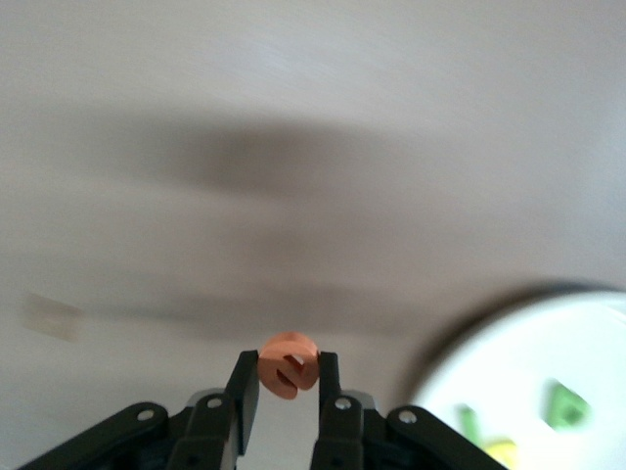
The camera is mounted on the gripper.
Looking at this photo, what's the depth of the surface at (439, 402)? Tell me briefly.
About 9.2 in.

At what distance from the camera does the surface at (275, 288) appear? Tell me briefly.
8.4 in or so.

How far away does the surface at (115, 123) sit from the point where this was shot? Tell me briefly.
It's 7.2 in away.

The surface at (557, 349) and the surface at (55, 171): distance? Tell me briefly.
My estimate is 11.8 in.

